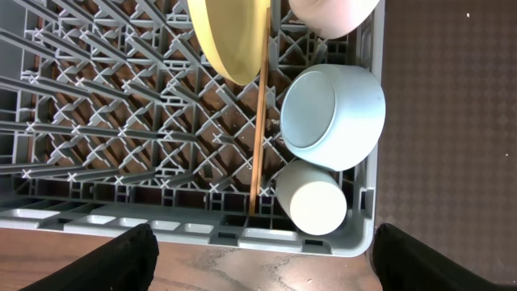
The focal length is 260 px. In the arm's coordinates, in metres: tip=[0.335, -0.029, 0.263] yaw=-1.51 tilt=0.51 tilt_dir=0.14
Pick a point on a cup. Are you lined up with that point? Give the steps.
Cup: at (311, 205)
Where the gripper would land: (267, 180)
Offset right in the picture ≈ 0.045 m
Offset up in the picture ≈ -0.017 m
Picture right, in the arm's axes = (cos(yaw), sin(yaw)) = (cos(-1.51), sin(-1.51)) = (0.061, -0.998)
Picture up, in the arm's axes = (-sin(yaw), cos(yaw)) = (0.998, 0.061)
Move = offset right · picture right + offset up · picture up = 0.045 · (0.061, -0.998) + (-0.017) · (0.998, 0.061) = (-0.014, -0.046) m
Goal = tip + move = (0.335, -0.029) + (-0.014, -0.046) = (0.321, -0.075) m
Distance to move = √((-0.014)² + (-0.046)²) = 0.048 m
Lined up (within 0.02 m)? 0.048 ≥ 0.02, so no
